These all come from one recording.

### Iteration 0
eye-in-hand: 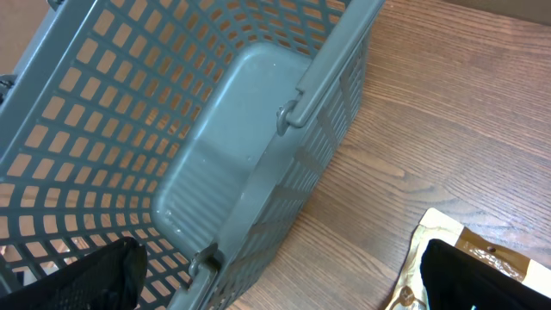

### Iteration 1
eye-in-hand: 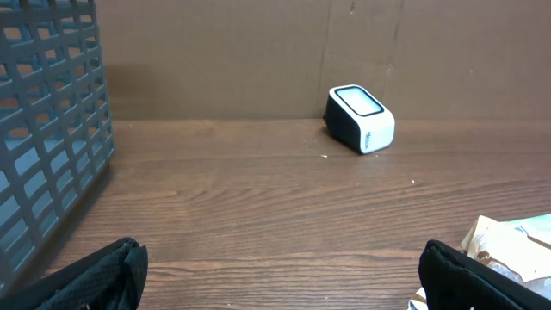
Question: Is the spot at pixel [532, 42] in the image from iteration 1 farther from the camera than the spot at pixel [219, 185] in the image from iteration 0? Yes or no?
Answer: Yes.

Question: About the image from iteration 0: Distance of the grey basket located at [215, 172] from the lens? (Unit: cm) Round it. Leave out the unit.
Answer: 46

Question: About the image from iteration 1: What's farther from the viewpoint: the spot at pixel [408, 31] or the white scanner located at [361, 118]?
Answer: spot at pixel [408, 31]

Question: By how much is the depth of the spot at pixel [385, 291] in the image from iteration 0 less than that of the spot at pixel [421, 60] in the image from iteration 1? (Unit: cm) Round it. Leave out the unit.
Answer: 22

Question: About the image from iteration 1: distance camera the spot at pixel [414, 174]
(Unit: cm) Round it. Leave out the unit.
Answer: 45

